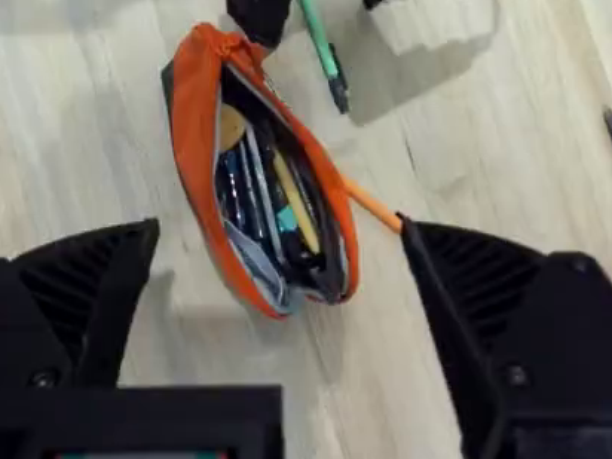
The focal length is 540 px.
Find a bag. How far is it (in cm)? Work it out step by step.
Location: (263, 186)
Endpoints: (198, 26), (309, 297)
Size in the image = sqrt((309 - 198)^2 + (297 - 26)^2) = 293 px
Real size: about 21.8 cm
Depth = focal length * real size / size in the image = 540 * 21.8 / 293 = 40.2 cm
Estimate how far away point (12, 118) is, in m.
0.42
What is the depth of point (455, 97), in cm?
49.9
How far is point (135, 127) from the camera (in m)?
0.44
